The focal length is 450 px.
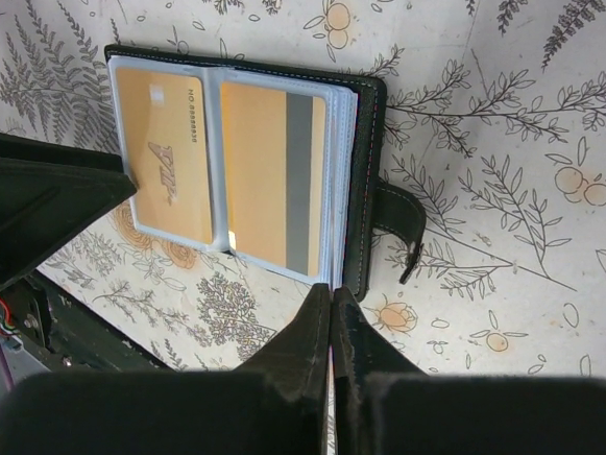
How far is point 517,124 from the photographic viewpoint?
0.506 ft

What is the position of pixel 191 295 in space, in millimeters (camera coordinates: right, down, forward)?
(-72, 45, 298)

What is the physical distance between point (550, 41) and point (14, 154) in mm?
259

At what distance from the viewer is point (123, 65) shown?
23.0 cm

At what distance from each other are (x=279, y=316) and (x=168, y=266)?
0.287 feet

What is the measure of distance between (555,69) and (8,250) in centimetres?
25.1

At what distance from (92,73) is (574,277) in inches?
10.60

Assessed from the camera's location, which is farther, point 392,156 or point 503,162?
point 392,156

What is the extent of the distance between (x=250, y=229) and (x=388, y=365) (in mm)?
156

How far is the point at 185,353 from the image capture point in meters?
0.330

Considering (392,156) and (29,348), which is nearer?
(392,156)

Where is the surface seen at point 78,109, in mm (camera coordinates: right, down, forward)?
(-137, -73, 288)

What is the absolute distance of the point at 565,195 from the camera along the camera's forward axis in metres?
0.154

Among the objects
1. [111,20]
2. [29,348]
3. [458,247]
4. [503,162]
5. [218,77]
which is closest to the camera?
[503,162]

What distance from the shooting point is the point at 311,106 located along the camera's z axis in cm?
18.4

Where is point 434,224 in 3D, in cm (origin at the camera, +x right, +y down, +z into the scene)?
(5.5, -0.1, 18.6)

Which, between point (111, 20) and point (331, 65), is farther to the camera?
point (111, 20)

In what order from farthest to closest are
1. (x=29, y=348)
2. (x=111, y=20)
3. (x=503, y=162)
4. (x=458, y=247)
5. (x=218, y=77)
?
1. (x=29, y=348)
2. (x=111, y=20)
3. (x=218, y=77)
4. (x=458, y=247)
5. (x=503, y=162)

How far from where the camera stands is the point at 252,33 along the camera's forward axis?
200mm

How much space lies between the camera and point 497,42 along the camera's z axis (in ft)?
0.489

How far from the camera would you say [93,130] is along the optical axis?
0.947 feet

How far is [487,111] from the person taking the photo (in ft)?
0.520

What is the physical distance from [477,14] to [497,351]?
0.446 ft
